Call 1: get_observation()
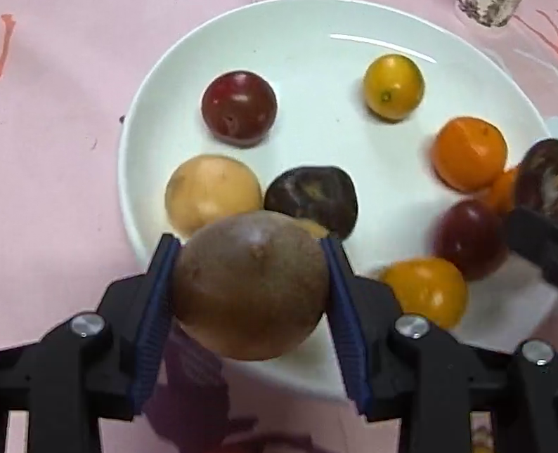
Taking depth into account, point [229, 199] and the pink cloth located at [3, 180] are 0.137 metres apart.
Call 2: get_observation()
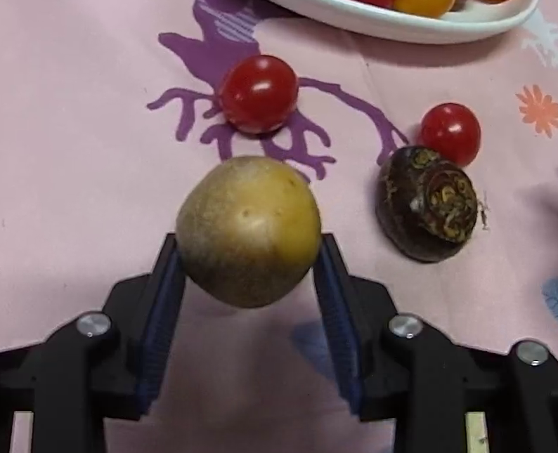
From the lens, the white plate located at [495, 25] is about 0.180 metres away.
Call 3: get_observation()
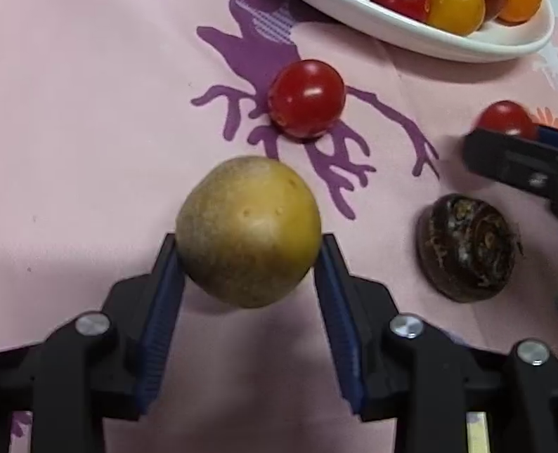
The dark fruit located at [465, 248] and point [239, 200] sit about 0.091 metres from each other.
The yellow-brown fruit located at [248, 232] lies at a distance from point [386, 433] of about 0.089 metres.
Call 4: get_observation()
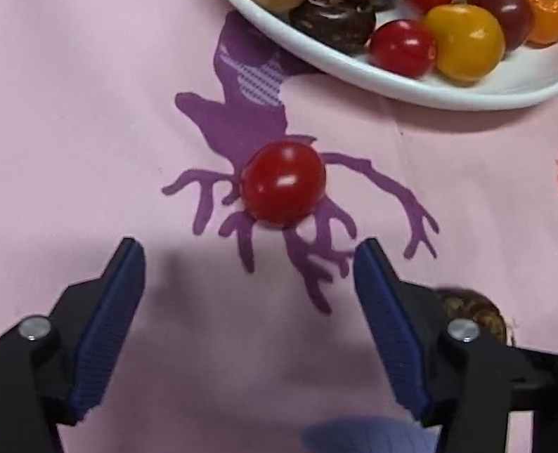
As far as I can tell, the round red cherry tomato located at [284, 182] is 0.148 metres from the camera.
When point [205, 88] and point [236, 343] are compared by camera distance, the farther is point [205, 88].
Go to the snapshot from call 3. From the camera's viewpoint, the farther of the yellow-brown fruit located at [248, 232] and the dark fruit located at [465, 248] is the dark fruit.
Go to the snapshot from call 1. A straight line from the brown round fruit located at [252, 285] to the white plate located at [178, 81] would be 0.171 metres long.
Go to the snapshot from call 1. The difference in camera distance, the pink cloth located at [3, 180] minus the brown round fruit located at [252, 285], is 0.114 metres.
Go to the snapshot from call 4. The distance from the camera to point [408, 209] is 0.174 metres.
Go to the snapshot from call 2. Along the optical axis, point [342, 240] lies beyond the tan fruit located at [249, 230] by 0.054 metres.
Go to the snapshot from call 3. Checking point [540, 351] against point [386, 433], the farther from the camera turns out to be point [386, 433].
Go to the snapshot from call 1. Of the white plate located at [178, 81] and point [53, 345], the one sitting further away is the white plate located at [178, 81].
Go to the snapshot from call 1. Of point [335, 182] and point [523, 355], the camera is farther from point [335, 182].
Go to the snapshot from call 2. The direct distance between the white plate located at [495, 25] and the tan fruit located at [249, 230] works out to 0.170 metres.
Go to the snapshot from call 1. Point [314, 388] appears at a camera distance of 0.160 metres.
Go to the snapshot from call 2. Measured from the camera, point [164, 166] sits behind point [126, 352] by 0.079 metres.
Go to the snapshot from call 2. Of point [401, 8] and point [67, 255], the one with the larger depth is point [401, 8].
